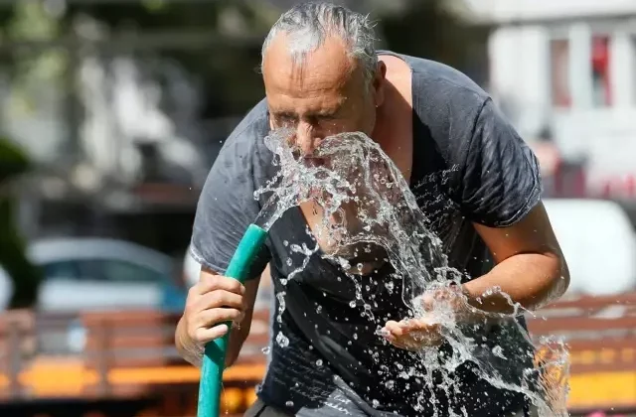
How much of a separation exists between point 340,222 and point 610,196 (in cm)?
2841

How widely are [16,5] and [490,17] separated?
8310 mm

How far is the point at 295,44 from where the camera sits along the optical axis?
4.92 meters

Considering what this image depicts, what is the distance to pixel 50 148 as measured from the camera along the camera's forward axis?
4472 cm

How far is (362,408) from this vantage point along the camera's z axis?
19.2 feet

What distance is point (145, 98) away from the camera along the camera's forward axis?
44.9 meters

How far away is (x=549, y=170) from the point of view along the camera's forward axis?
33.4 metres

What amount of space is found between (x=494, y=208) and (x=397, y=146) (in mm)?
242

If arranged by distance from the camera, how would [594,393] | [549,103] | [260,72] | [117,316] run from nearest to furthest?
[260,72]
[594,393]
[117,316]
[549,103]

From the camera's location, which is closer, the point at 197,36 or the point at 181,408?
the point at 181,408

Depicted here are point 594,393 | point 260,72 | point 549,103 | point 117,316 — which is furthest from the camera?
point 549,103

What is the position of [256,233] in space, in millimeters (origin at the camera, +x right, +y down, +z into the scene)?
(-130, 54, 5414)

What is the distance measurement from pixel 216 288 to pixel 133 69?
39.2m

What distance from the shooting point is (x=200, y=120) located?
44.1 metres

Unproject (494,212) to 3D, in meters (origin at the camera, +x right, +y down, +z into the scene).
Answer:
(0.37, 0.01, 5.36)

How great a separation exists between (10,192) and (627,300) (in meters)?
21.4

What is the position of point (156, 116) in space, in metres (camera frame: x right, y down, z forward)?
(-2.84, -1.62, 44.87)

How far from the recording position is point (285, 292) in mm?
5934

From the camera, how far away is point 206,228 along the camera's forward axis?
18.7 ft

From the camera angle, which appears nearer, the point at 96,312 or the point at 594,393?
the point at 594,393

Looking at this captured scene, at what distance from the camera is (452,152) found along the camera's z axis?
529 centimetres

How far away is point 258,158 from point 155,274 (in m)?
23.6

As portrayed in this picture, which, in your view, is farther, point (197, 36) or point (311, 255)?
point (197, 36)
